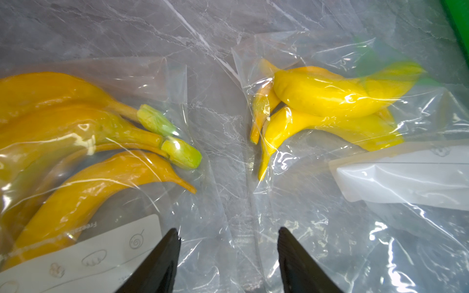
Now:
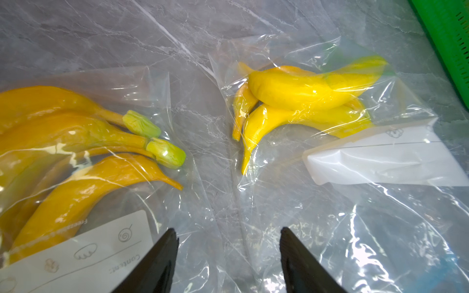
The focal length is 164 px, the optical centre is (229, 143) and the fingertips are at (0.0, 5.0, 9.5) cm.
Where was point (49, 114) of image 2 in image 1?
[59, 103]
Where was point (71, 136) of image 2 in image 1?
[82, 130]
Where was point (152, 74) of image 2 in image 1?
[169, 67]
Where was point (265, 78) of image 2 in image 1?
[293, 79]
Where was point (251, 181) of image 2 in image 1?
[267, 187]
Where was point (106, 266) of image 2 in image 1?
[116, 274]
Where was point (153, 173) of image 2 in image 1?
[166, 173]
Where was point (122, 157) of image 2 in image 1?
[135, 154]
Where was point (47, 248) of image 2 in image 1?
[53, 252]
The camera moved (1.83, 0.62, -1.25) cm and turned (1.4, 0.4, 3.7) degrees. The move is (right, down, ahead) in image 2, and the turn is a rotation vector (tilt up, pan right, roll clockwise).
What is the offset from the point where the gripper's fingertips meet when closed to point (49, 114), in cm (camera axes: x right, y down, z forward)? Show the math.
In image 1: (59, 103)
Lens distortion: small
Without the rotation = (59, 103) rotated by (-1.4, -0.4, -3.7) degrees = (55, 118)
Parallax in x = 55 - 49 = 6 px, too small to triangulate
Depth by eye: about 12.8 cm
Right of the camera: about -14.1 cm
Down from the camera: about -2.1 cm
Offset = (right, down, depth) - fingertips = (-14.1, -2.1, 12.8) - (0.0, 5.0, 9.5) = (-14.1, -7.1, 3.3) cm
Between the fingers? no
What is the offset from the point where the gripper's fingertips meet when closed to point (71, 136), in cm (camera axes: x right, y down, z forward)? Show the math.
In image 1: (82, 130)
Lens distortion: small
Without the rotation = (82, 130) rotated by (-1.4, -0.4, -3.7) degrees = (80, 144)
Parallax in x = 80 - 71 = 9 px, too small to triangulate
Depth by eye: about 12.8 cm
Right of the camera = (x - centre x) * depth / focal length = (71 - 229) * 12.8 / 164 = -12.3 cm
Down from the camera = (y - centre y) * depth / focal length = (136 - 143) * 12.8 / 164 = -0.5 cm
Offset = (right, down, depth) - fingertips = (-12.3, -0.5, 12.8) - (0.0, 5.0, 9.5) = (-12.3, -5.5, 3.3) cm
Between the fingers? no
